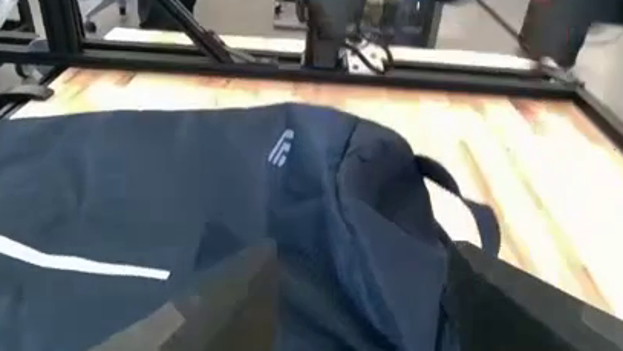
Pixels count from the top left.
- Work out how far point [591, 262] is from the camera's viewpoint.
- around 41.5 cm
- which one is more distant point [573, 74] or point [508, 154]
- point [573, 74]
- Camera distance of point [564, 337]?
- around 6.4 cm
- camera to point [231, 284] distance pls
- around 8.1 cm
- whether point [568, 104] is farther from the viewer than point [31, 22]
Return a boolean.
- false
